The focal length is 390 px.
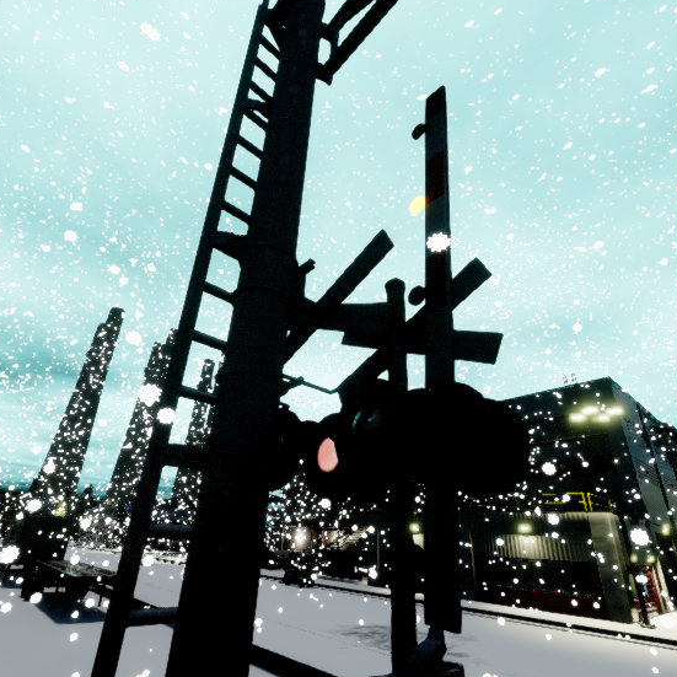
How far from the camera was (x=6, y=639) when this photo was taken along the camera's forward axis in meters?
11.7

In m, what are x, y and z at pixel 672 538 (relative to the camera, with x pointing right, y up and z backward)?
(24.77, -14.88, -28.70)

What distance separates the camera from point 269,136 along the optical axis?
3.82m

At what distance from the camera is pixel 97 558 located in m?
48.3

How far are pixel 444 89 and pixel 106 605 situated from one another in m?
14.1

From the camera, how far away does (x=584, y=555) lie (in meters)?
20.3

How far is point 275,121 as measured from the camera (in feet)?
12.8

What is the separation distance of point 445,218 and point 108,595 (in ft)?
90.9

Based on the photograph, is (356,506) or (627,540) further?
(356,506)

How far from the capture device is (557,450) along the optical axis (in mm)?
30450

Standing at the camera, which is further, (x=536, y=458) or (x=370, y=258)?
(x=536, y=458)

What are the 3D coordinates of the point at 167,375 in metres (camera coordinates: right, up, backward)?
(-1.29, -0.28, -2.95)

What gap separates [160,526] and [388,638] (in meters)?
15.2

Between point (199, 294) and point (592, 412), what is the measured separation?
24027mm

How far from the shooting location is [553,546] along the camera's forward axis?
21.5 metres

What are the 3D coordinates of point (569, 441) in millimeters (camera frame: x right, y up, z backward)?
(17745, -7966, -30034)

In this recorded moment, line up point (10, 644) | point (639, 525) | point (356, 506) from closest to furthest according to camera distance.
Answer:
point (10, 644) → point (639, 525) → point (356, 506)

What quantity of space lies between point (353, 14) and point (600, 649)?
19.8 metres

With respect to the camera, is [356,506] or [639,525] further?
[356,506]

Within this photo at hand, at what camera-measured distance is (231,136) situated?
13.4 feet

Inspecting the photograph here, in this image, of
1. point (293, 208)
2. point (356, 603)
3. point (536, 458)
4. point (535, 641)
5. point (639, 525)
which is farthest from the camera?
point (536, 458)

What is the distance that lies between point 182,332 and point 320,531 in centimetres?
4861

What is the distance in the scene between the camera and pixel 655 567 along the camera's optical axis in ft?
77.4
